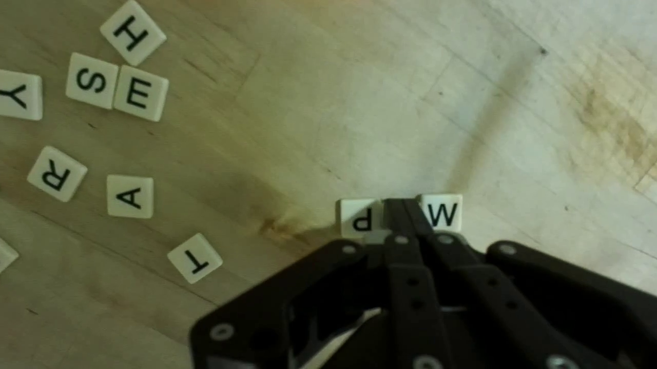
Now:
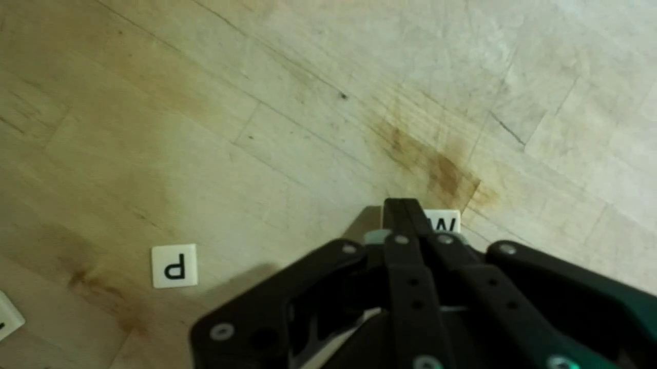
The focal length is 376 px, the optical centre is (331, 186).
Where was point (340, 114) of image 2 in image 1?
[536, 70]
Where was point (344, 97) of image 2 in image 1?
[543, 52]
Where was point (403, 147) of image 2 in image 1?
[595, 110]
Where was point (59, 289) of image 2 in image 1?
[251, 234]
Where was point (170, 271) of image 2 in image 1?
[358, 224]
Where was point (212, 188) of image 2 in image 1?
[397, 144]
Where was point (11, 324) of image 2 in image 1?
[214, 263]
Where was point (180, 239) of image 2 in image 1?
[363, 192]
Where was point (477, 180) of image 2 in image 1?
out of view
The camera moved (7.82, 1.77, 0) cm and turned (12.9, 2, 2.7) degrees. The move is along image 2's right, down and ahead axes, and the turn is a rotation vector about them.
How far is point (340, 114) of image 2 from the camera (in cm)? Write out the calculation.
Same point in image 1: (536, 70)
Lens distortion: small
Corrected for the turn = (536, 70) rotated by (-12.9, -2, -2.7) degrees = (507, 151)
Parallax in x = 507 - 340 = 167 px
Pixels from centre = 507 - 331 = 176 px
Depth = (focal length × move right - pixels from centre × move ahead) / parallax = (376 × 7.82 - 176 × 0) / 167 = (2940.32 - 0) / 167 = 2940.32 / 167 = 17.6 cm
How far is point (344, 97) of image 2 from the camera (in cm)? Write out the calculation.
Same point in image 1: (543, 52)
Lens distortion: small
Corrected for the turn = (543, 52) rotated by (-12.9, -2, -2.7) degrees = (511, 135)
Parallax in x = 511 - 344 = 167 px
Pixels from centre = 511 - 331 = 180 px
Depth = (focal length × move right - pixels from centre × move ahead) / parallax = (376 × 7.82 - 180 × 0) / 167 = (2940.32 - 0) / 167 = 2940.32 / 167 = 17.6 cm
